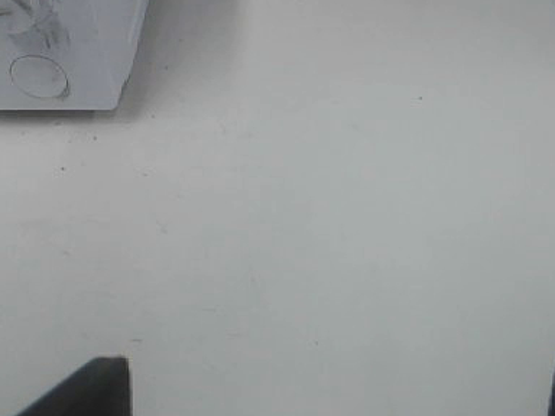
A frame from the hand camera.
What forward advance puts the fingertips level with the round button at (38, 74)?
15.4 in
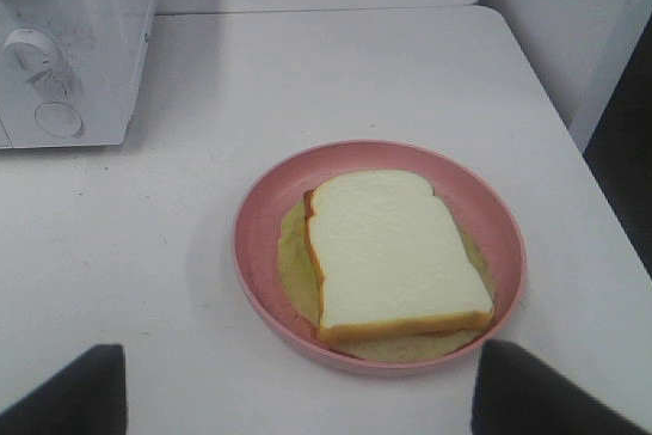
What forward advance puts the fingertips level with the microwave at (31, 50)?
13.6 in
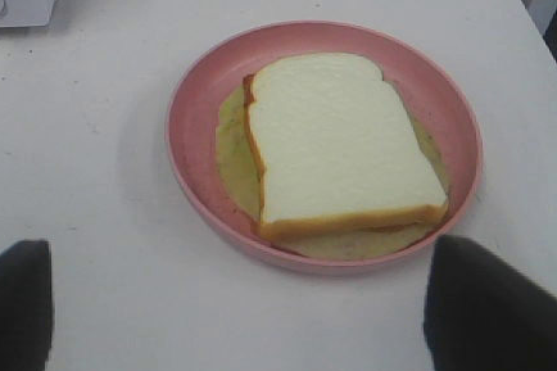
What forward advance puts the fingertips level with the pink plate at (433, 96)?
12.9 in
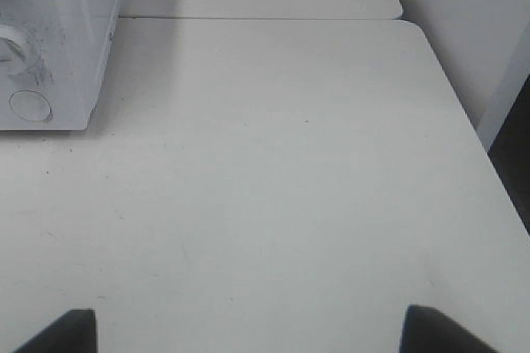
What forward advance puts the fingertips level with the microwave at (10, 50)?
13.6 in
